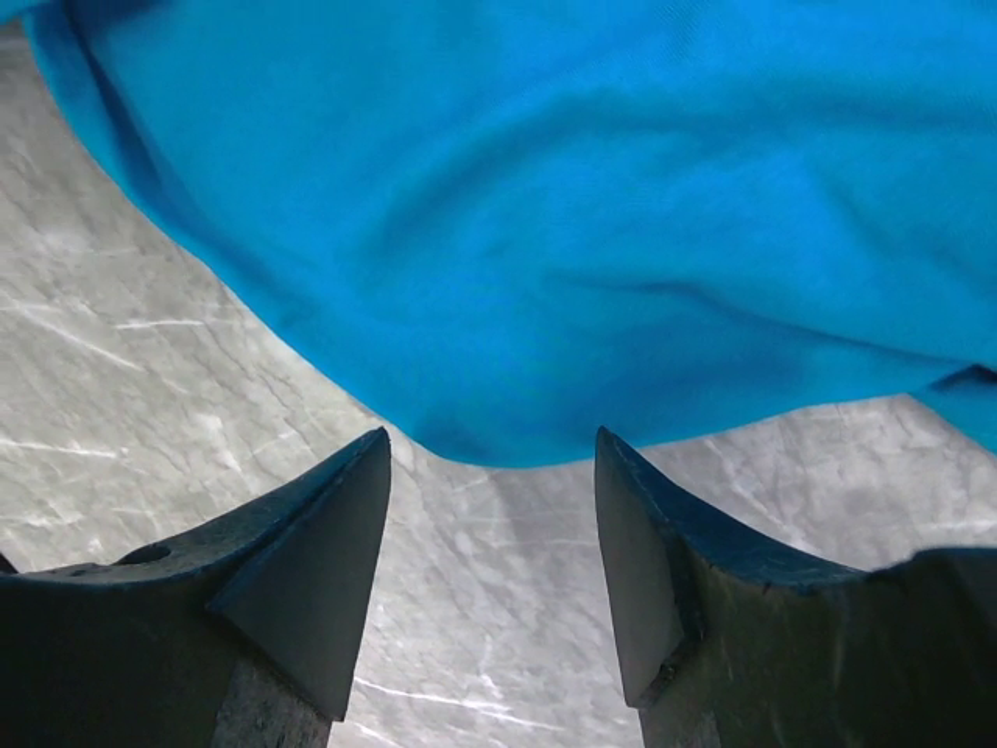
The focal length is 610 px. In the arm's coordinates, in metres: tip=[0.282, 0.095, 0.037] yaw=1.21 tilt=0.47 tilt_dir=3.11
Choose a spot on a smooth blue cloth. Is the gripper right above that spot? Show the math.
Smooth blue cloth: pixel (538, 222)
Where the gripper would land: (508, 398)
Gap right in the picture ≈ 0.008 m
Gap up in the picture ≈ 0.049 m
Picture right, in the arm's axes = (cos(yaw), sin(yaw)) = (cos(1.21), sin(1.21)) = (0.353, 0.936)
Picture up, in the arm's axes = (-sin(yaw), cos(yaw)) = (-0.936, 0.353)
Move = gap right × picture right + gap up × picture up = 0.008 × (0.353, 0.936) + 0.049 × (-0.936, 0.353) = (-0.043, 0.025) m
Target = tip + move = (0.282, 0.095) + (-0.043, 0.025) = (0.239, 0.120) m
Length of the move = √((-0.043)² + 0.025²) = 0.050 m
Lined up (within 0.02 m)? 0.050 ≥ 0.02, so no
